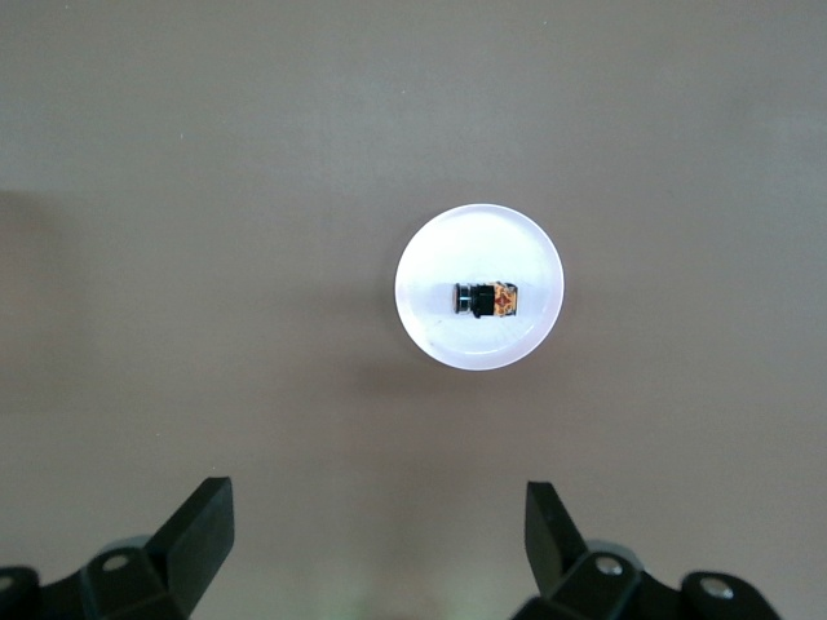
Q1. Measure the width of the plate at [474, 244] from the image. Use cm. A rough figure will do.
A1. 18 cm.

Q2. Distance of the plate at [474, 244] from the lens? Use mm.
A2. 551 mm.

